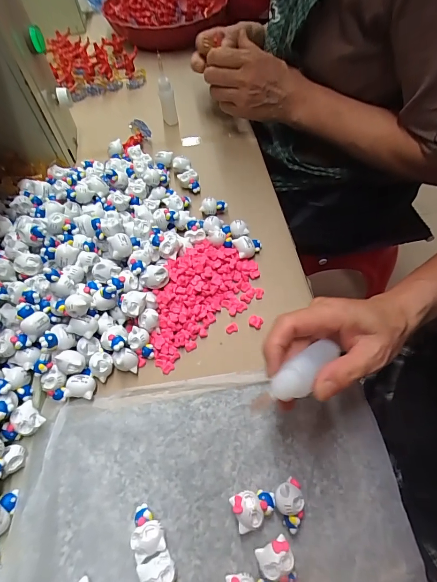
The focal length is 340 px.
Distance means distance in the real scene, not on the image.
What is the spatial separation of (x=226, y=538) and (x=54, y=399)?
0.194 meters

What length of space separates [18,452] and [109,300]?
14.9cm

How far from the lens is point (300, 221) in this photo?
1.937 feet

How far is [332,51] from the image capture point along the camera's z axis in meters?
0.401

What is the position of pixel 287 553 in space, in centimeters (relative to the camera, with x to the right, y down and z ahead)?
(5.0, 19.2, 24.6)

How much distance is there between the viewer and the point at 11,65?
1.197 ft

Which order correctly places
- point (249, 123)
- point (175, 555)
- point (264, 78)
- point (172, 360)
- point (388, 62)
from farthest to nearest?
point (249, 123)
point (264, 78)
point (388, 62)
point (172, 360)
point (175, 555)

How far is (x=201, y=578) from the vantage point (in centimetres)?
25.4

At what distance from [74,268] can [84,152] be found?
286mm

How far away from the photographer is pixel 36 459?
0.972 ft

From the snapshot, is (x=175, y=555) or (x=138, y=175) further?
(x=138, y=175)

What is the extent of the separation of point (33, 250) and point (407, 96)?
449 mm

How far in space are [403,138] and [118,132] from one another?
423 millimetres

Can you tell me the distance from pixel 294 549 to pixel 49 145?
20.46 inches

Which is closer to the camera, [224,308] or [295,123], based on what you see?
[224,308]

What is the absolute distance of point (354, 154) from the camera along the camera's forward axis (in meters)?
0.468

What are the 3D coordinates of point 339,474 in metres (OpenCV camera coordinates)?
(0.101, 0.154, 0.282)

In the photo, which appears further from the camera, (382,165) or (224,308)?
(382,165)

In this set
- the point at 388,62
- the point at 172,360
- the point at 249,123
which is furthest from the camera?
the point at 249,123

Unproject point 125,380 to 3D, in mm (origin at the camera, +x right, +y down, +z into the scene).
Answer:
(-92, 88, 331)

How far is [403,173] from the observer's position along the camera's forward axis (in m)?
0.436

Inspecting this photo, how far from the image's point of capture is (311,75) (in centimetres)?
43.6

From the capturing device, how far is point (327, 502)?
0.273 meters
